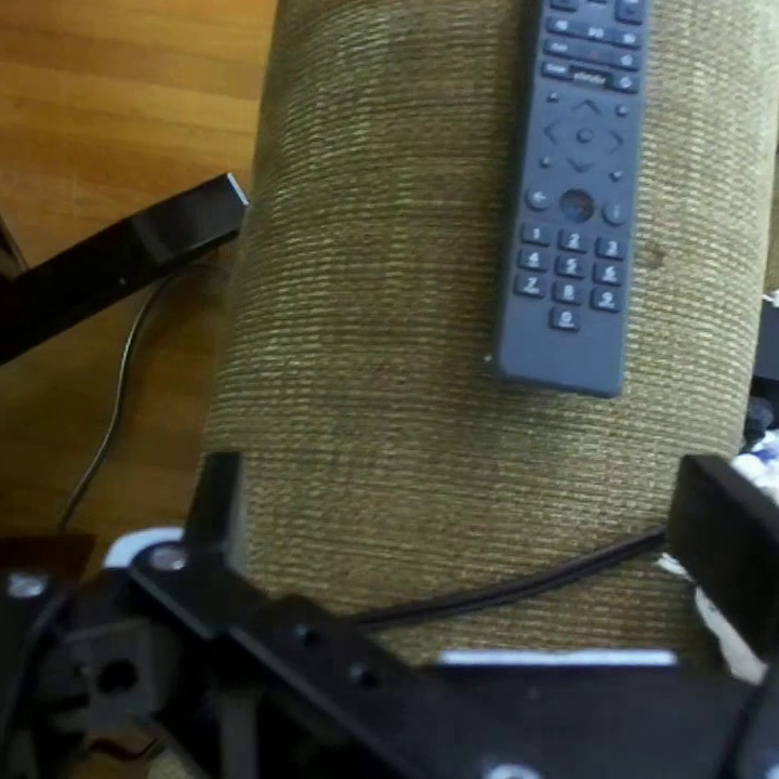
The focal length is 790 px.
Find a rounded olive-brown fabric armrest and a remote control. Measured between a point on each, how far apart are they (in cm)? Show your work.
Rounded olive-brown fabric armrest: at (440, 477), depth ≈ 29.6 cm
Remote control: at (565, 279), depth ≈ 27.5 cm
Difference across the image ≈ 8.1 cm
Depth difference = 29.6 − 27.5 = 2.1 cm
Total distance = √(difference across the image² + depth difference²) = √(8.1² + 2.1²) = 8.4 cm
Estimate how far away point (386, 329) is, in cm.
30.6
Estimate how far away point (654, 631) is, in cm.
29.1
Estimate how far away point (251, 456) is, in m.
0.326
